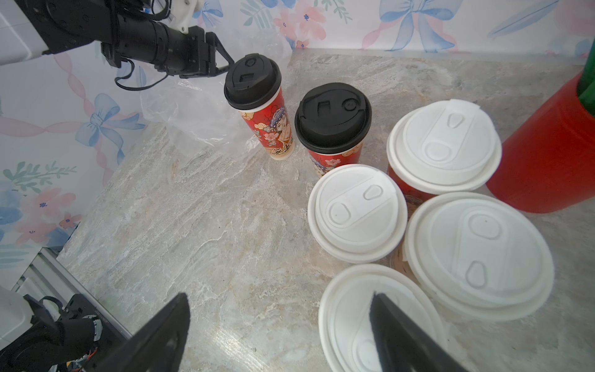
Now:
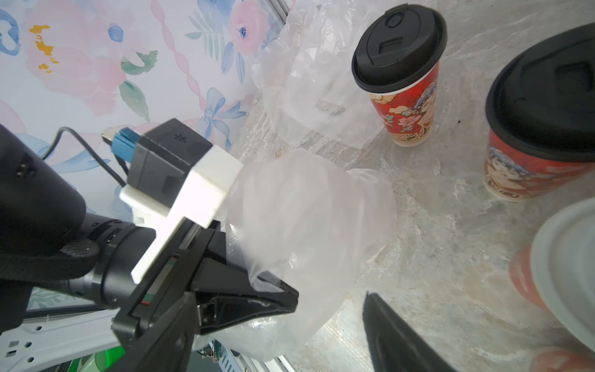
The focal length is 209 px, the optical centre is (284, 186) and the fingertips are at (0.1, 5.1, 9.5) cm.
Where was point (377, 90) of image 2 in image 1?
[240, 107]
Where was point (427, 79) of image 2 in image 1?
[274, 105]
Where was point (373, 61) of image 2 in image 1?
[234, 85]
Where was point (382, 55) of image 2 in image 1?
[241, 83]
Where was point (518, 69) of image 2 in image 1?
[303, 101]
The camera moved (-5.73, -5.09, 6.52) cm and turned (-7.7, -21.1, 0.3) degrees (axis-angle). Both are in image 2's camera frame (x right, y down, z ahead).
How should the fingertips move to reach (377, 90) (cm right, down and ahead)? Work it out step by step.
In image 1: (240, 107)
Lens distortion: small
Without the rotation = (240, 107) rotated by (7.7, 21.1, -0.3) degrees = (317, 74)
Disparity in x = 317 − 377 = -60 px
Pixels from centre = 317 − 284 = 33 px
Depth = (focal length × move right − pixels from centre × move ahead) ÷ disparity = (209 × (-5.73) − 33 × 6.52) ÷ (-60) = (-1197.57 − 215.16) ÷ (-60) = -1412.73 ÷ (-60) = 23.5 cm
Right of the camera ≈ 10.5 cm
Down from the camera ≈ -10.1 cm
From the fingertips = (right, down, depth) − fingertips = (10.5, -10.1, 23.5) − (0.1, 5.1, 9.5) = (10.4, -15.2, 14.0) cm
If I closed now, would that point be between the fingertips? no
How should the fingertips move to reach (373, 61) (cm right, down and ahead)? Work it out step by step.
In image 1: (234, 85)
Lens distortion: small
Without the rotation = (234, 85) rotated by (7.7, 21.1, -0.3) degrees = (311, 50)
Disparity in x = 311 − 373 = -62 px
Pixels from centre = 311 − 284 = 27 px
Depth = (focal length × move right − pixels from centre × move ahead) ÷ disparity = (209 × (-5.73) − 27 × 6.52) ÷ (-62) = (-1197.57 − 176.04) ÷ (-62) = -1373.61 ÷ (-62) = 22.2 cm
Right of the camera ≈ 9.6 cm
Down from the camera ≈ -12.4 cm
From the fingertips = (right, down, depth) − fingertips = (9.6, -12.4, 22.2) − (0.1, 5.1, 9.5) = (9.5, -17.5, 12.7) cm
If I closed now, would that point be between the fingertips? no
